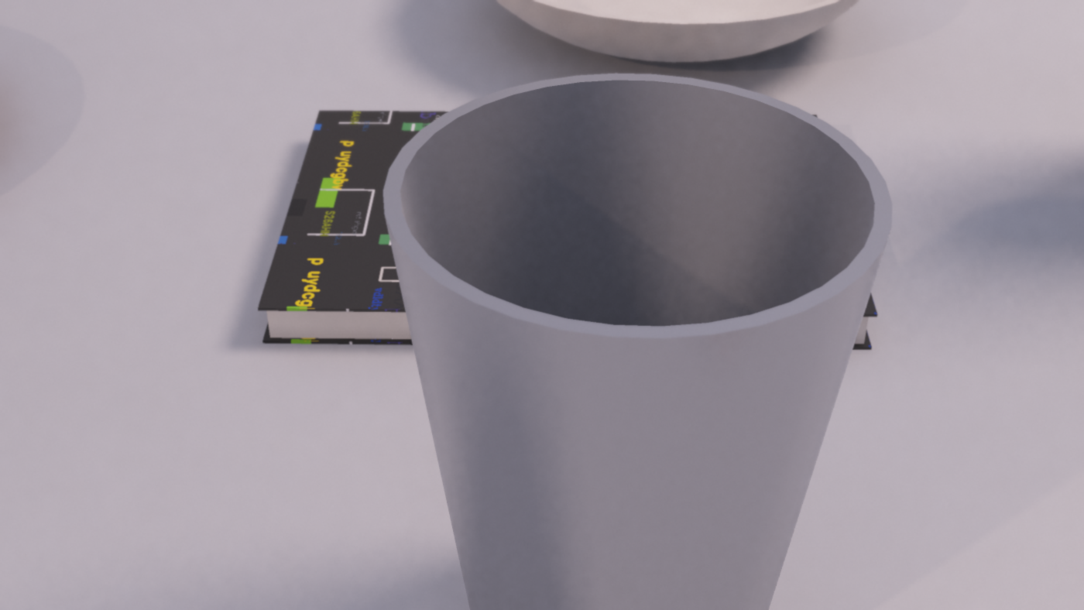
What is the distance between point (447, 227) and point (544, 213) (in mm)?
26

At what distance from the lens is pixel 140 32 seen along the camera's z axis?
1.851 feet

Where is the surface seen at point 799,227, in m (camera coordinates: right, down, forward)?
(0.050, -0.015, 0.271)

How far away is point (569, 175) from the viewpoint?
0.285m

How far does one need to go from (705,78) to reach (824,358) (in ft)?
1.046

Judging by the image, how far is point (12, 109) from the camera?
0.510 meters

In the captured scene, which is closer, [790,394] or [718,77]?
[790,394]

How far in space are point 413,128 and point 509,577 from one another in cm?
24.2

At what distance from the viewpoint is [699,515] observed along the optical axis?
0.781 ft

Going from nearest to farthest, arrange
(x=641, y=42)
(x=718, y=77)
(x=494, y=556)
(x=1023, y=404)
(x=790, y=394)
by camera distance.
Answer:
(x=790, y=394) < (x=494, y=556) < (x=1023, y=404) < (x=641, y=42) < (x=718, y=77)

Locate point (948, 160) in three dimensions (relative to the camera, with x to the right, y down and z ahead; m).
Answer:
(0.141, -0.050, 0.481)

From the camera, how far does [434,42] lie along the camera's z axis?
0.557 metres

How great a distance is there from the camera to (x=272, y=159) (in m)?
0.481

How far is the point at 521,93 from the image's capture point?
0.272m

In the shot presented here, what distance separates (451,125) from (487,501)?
0.071m

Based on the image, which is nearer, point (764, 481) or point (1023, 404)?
point (764, 481)

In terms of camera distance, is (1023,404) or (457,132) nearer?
(457,132)

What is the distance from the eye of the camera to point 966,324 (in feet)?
1.322

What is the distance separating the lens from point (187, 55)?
54.7 cm

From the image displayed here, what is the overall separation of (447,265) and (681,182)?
0.052 m

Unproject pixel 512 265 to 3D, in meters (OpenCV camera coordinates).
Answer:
(-0.006, -0.008, 0.288)

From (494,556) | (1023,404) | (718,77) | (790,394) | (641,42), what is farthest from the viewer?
(718,77)

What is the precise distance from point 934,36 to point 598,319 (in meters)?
0.318
